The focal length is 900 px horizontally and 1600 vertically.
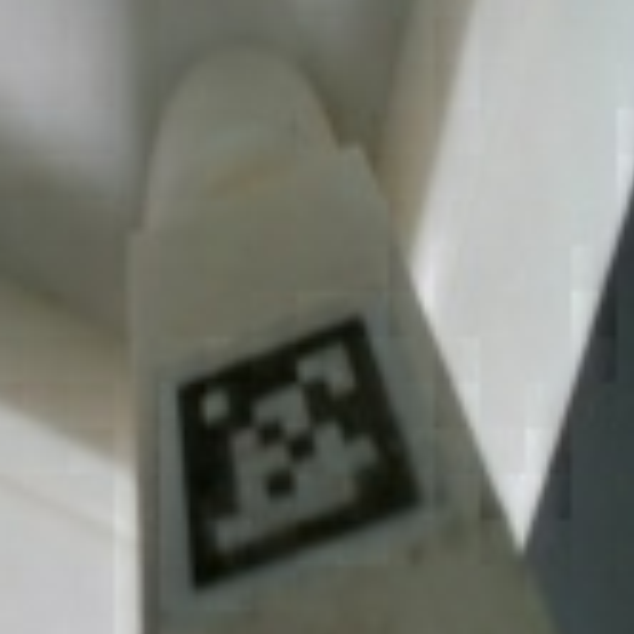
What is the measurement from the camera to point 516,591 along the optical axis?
7.2 cm

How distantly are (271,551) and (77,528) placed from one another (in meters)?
0.063

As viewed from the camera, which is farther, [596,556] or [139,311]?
[596,556]

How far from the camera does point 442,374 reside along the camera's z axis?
0.291ft

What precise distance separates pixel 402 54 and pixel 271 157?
0.113 feet

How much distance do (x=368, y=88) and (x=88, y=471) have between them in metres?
0.057

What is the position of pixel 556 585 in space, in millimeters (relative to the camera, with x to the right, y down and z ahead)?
(45, 29, 178)

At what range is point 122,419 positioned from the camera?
13.8 cm

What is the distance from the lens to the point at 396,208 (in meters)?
0.138

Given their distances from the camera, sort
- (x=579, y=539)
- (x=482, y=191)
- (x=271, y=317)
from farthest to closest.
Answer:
(x=579, y=539), (x=482, y=191), (x=271, y=317)

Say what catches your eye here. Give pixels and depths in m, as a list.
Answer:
- leg (299,454): 0.085 m

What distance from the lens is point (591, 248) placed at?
130 millimetres

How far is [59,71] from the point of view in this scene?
0.140 metres

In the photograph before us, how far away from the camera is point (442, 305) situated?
13.0 cm

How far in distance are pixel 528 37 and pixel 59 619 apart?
0.270ft

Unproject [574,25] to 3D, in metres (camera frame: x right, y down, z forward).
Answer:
(0.033, -0.022, 0.123)

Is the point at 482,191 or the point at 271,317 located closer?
the point at 271,317

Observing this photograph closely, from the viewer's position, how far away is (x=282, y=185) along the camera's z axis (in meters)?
0.112
